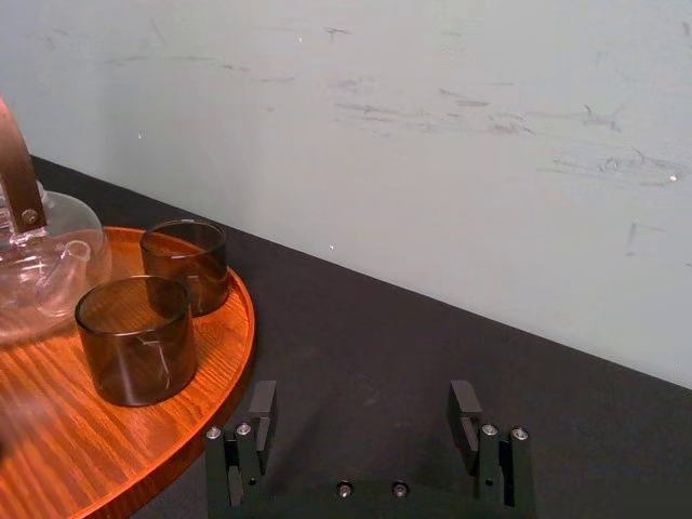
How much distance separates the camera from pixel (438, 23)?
About 13.4 in

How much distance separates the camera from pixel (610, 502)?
About 9.8 in

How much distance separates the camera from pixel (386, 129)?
About 15.5 in

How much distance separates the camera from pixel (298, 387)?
About 12.0 in

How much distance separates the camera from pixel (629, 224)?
About 13.0 in

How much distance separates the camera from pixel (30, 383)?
About 11.0 in

